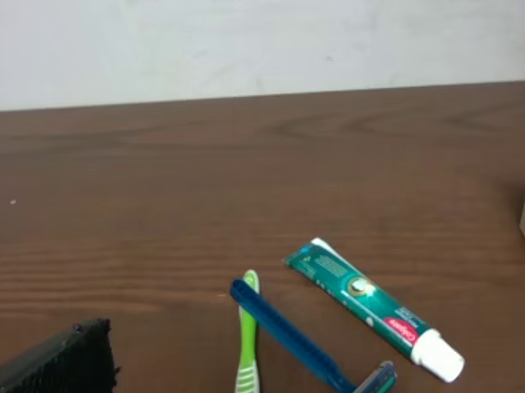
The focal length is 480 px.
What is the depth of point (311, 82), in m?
0.61
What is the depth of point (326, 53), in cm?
58.7
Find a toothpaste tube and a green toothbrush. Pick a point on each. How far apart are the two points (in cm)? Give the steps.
Toothpaste tube: pixel (318, 263), depth ≈ 33.0 cm
Green toothbrush: pixel (247, 380), depth ≈ 25.2 cm
Gap across the image ≈ 6.0 cm
Depth gap = 33.0 - 25.2 = 7.8 cm
Total distance = √(gap across the image² + depth gap²) = √(6.0² + 7.8²) = 9.8 cm
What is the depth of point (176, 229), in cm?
39.1
